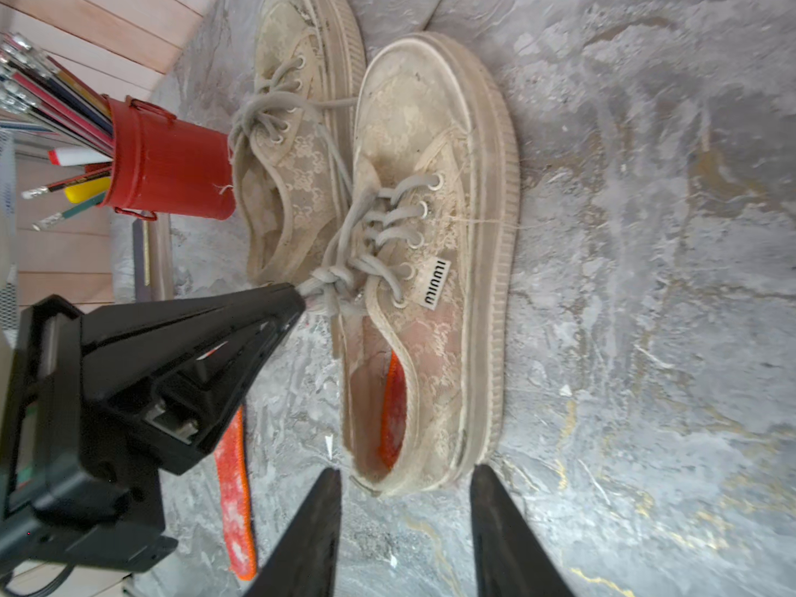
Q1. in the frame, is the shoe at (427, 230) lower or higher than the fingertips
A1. The shoe at (427, 230) is higher in the frame.

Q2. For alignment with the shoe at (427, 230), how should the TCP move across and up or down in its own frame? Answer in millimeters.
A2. Move the gripper 8 mm right and 23 mm up.

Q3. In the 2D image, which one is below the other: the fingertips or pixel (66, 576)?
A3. Pixel (66, 576) appears below the fingertips in the 2D image.

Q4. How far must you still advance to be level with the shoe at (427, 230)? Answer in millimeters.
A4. About 121 mm, forward only.

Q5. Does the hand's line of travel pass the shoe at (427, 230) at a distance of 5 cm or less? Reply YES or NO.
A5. YES.

